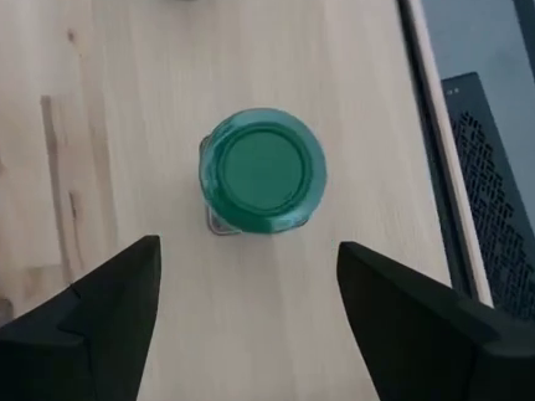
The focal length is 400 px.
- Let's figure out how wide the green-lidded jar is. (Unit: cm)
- about 4.5 cm
